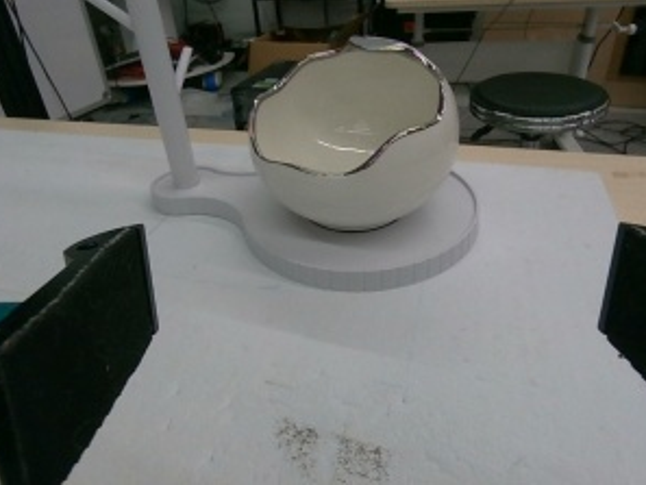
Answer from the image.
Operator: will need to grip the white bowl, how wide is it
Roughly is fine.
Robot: About 125 millimeters.
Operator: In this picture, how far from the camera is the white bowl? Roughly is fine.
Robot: 356 millimeters.
